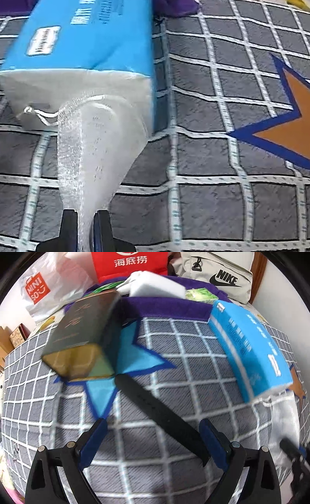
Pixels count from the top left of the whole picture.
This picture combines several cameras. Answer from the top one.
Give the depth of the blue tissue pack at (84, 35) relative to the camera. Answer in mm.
151 mm

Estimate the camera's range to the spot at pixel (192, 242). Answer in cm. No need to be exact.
13 cm

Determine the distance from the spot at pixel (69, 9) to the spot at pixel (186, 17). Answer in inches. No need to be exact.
6 in

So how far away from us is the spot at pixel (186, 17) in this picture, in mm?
276 mm

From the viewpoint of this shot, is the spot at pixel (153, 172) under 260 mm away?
yes

